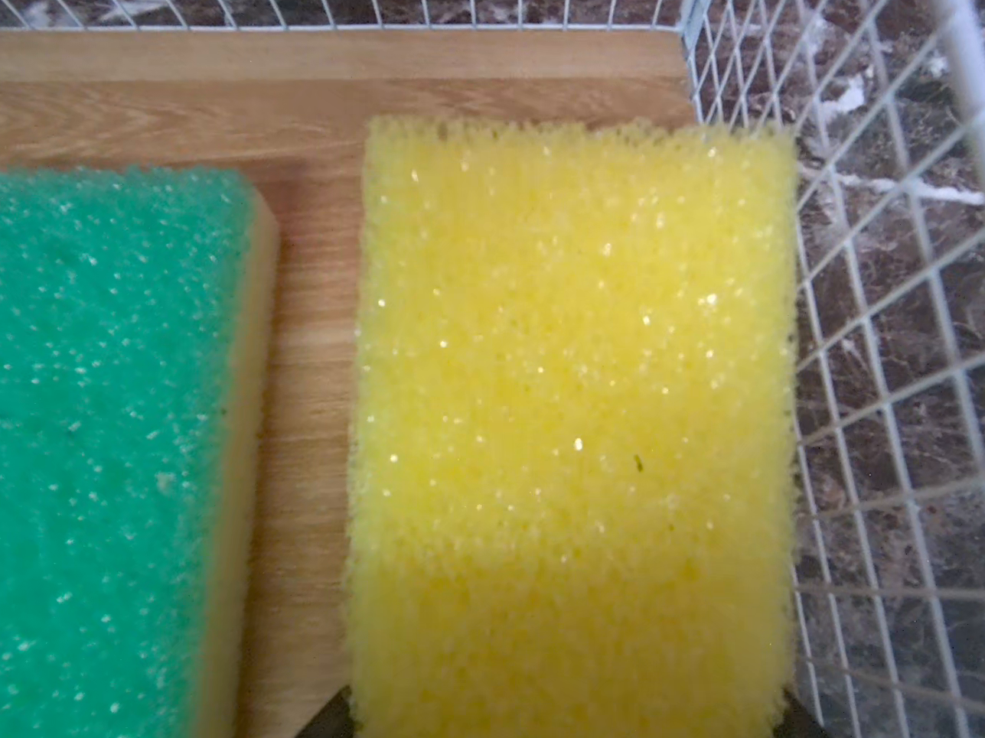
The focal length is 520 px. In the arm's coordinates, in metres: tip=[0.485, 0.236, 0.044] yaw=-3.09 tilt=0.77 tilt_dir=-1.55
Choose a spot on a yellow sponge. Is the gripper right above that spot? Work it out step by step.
Yellow sponge: at (572, 490)
Spot straight below the gripper: (552, 714)
Gap right in the image ≈ 0.003 m
Gap up in the image ≈ 0.033 m
Image right, in the arm's axes = (cos(yaw), sin(yaw)) = (cos(-3.09), sin(-3.09)) = (-0.999, -0.052)
Image up, in the arm's axes = (-sin(yaw), cos(yaw)) = (0.052, -0.999)
Move = gap right × image right + gap up × image up = 0.003 × (-0.999, -0.052) + 0.033 × (0.052, -0.999) = (-0.001, -0.033) m
Target = tip + move = (0.485, 0.236) + (-0.001, -0.033) = (0.484, 0.203) m
Length of the move = √((-0.001)² + (-0.033)²) = 0.033 m
Lined up (within 0.02 m)? 0.033 ≥ 0.02, so no
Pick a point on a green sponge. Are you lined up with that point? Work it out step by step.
Green sponge: at (51, 309)
Spot straight below the gripper: (552, 714)
Gap right in the image ≈ -0.097 m
Gap up in the image ≈ 0.069 m
Image right, in the arm's axes = (cos(yaw), sin(yaw)) = (cos(-3.09), sin(-3.09)) = (-0.999, -0.052)
Image up, in the arm's axes = (-sin(yaw), cos(yaw)) = (0.052, -0.999)
Move = gap right × image right + gap up × image up = -0.097 × (-0.999, -0.052) + 0.069 × (0.052, -0.999) = (0.100, -0.064) m
Target = tip + move = (0.485, 0.236) + (0.100, -0.064) = (0.585, 0.172) m
Length of the move = √(0.100² + (-0.064)²) = 0.119 m
Lined up (within 0.02 m)? 0.119 ≥ 0.02, so no
